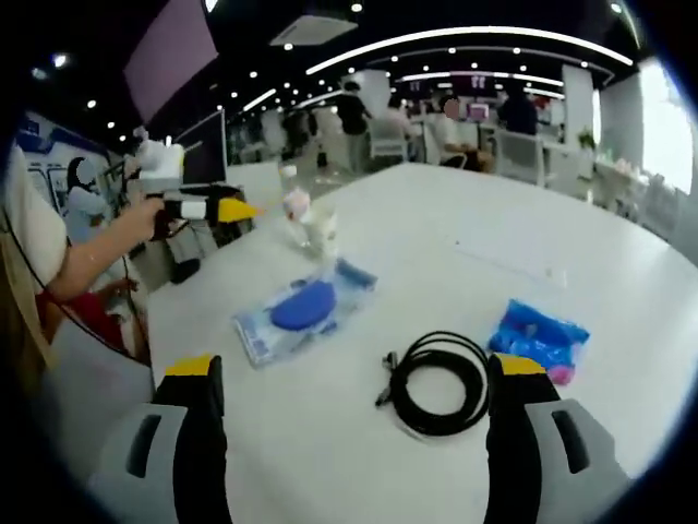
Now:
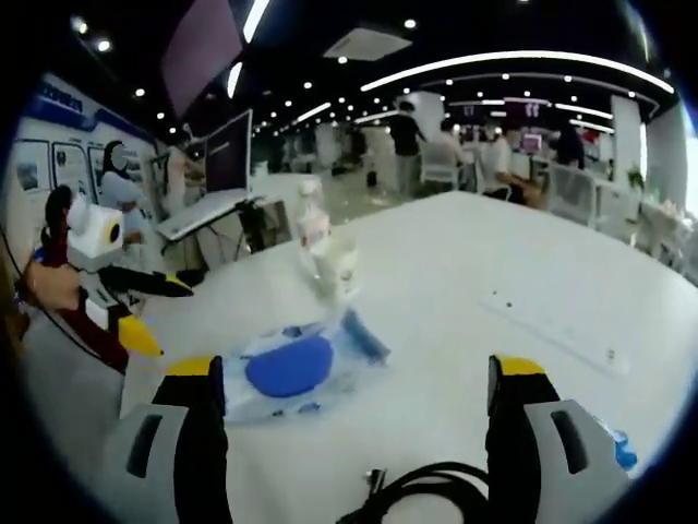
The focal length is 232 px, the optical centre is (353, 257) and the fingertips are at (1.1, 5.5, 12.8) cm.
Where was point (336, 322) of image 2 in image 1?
[330, 270]
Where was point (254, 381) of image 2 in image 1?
[280, 323]
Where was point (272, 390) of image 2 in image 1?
[297, 323]
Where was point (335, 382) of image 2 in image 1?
[342, 306]
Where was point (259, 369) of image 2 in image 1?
[282, 313]
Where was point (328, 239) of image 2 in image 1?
[310, 211]
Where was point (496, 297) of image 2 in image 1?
[460, 244]
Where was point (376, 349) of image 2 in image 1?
[367, 279]
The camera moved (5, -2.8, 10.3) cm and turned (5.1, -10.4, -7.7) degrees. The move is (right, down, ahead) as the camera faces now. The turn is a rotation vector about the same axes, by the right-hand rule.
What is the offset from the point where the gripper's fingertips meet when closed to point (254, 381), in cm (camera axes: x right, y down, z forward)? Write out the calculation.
Match in image 1: (280, 323)
Lens distortion: too large to triangulate
Depth ≈ 21.4 cm
Right of the camera ≈ -11.0 cm
Down from the camera ≈ 13.8 cm
From the fingertips = (right, down, depth) − fingertips = (-11.0, 13.8, 21.4) − (1.1, 5.5, 12.8) = (-12.1, 8.3, 8.6) cm
Would closing now pinch that exact spot? no
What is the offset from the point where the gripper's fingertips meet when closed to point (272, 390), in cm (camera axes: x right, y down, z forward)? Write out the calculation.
Match in image 1: (297, 323)
Lens distortion: too large to triangulate
Depth ≈ 20.3 cm
Right of the camera ≈ -8.5 cm
Down from the camera ≈ 13.9 cm
From the fingertips = (right, down, depth) − fingertips = (-8.5, 13.9, 20.3) − (1.1, 5.5, 12.8) = (-9.6, 8.4, 7.5) cm
Would closing now pinch that exact spot? no
